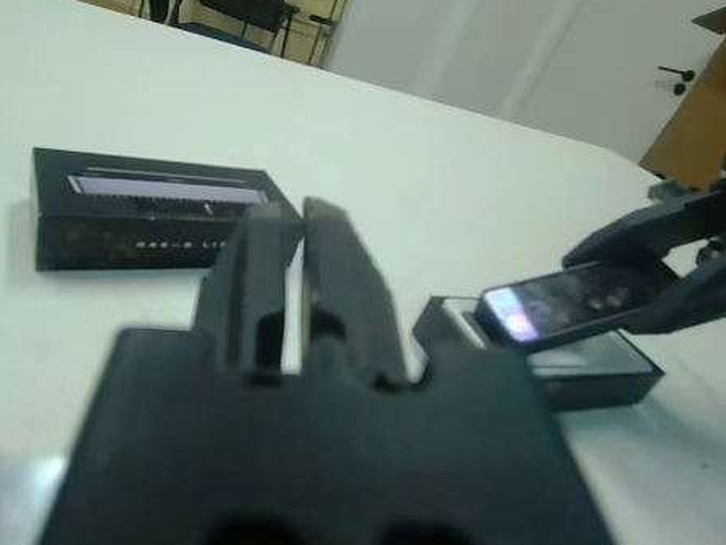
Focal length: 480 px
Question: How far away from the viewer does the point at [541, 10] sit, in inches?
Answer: 101.1 inches

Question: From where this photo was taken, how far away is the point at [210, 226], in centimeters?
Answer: 18.5 centimeters

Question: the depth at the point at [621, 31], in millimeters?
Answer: 2320 millimeters

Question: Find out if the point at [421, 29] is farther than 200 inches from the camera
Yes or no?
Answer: no

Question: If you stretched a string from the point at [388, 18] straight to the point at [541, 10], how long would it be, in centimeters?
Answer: 81.4 centimeters

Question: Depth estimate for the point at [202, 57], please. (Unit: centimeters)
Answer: 47.3 centimeters

